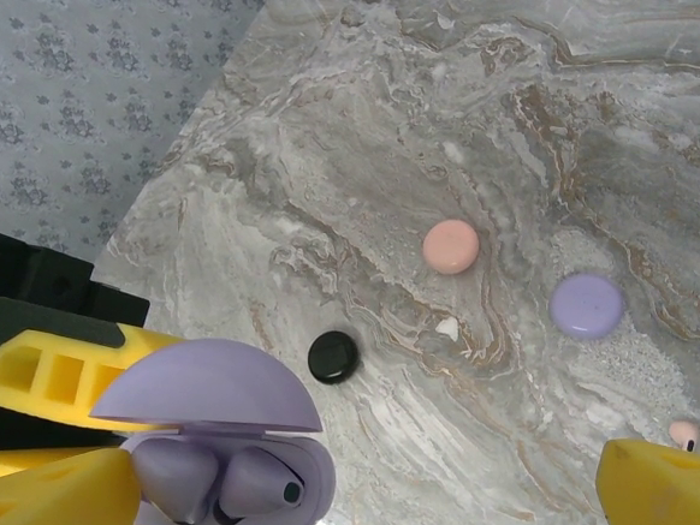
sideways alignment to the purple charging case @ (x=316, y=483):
left by 11 millimetres
